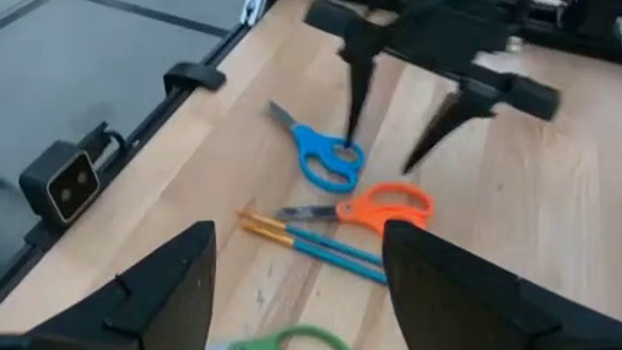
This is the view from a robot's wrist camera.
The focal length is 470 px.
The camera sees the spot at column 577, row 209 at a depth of 40.5 centimeters.
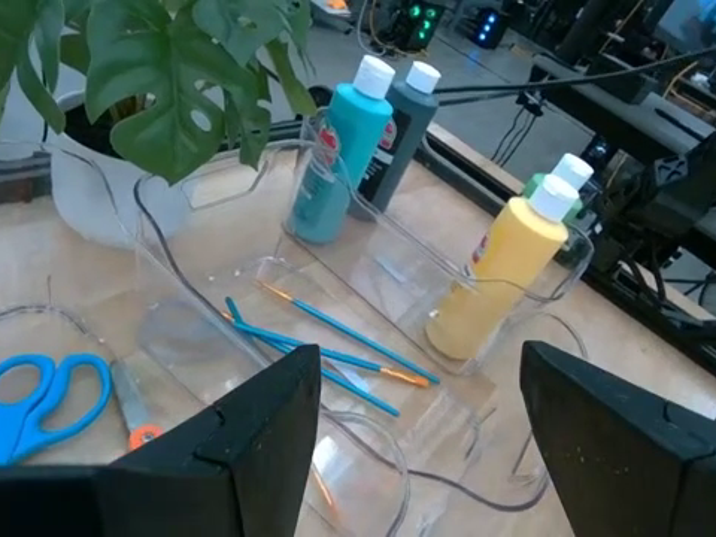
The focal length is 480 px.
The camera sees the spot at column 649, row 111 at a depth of 95.7 centimeters.
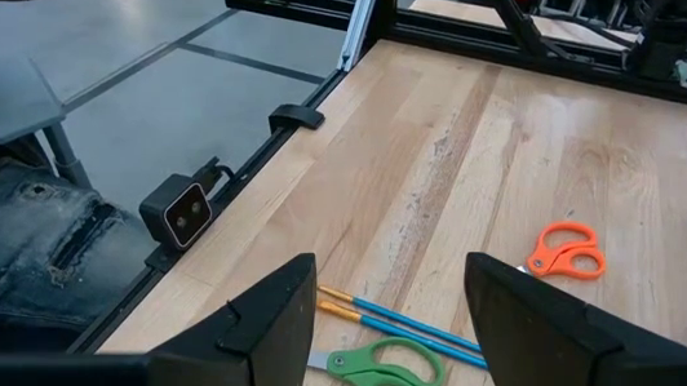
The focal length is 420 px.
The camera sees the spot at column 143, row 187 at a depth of 159.0 centimeters.
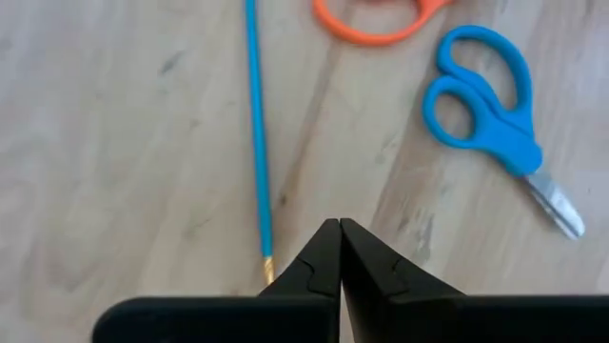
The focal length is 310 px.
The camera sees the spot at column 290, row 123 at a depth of 14.0 centimeters.
